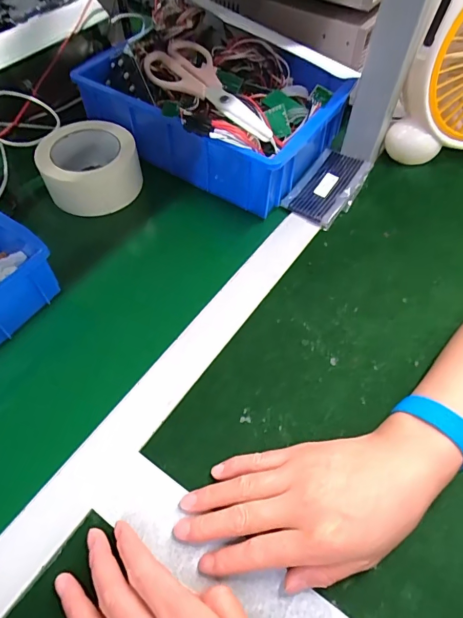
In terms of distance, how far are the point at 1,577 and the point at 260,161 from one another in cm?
40.1

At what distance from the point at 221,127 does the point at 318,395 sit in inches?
10.73

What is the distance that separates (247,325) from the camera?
38.9 cm

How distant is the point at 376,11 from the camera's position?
1.608ft

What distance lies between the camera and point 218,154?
1.401ft

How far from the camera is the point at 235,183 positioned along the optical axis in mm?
454

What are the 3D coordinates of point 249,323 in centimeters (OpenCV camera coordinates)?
(1.8, 1.4, 39.1)

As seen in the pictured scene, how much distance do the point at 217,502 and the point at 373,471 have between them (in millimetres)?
111

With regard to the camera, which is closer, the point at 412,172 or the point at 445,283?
the point at 445,283

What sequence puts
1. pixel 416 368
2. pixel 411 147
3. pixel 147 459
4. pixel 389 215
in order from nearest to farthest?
pixel 147 459, pixel 416 368, pixel 389 215, pixel 411 147

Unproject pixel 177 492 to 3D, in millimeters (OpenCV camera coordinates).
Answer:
(-41, 140, 308)

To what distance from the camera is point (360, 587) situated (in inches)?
10.88

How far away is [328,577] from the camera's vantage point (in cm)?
26.4

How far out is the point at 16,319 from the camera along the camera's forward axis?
374 millimetres

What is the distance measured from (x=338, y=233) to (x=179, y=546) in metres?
0.341

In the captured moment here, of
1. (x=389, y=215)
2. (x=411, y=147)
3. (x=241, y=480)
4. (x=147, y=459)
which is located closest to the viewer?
(x=241, y=480)

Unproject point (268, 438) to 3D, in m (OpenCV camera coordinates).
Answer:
(0.030, 0.107, 0.331)

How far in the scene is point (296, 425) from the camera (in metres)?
0.336

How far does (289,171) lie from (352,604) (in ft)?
1.275

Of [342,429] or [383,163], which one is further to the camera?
[383,163]

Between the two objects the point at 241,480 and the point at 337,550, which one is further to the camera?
the point at 241,480

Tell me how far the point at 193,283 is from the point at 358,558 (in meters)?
0.332

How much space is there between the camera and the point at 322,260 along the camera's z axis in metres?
0.434
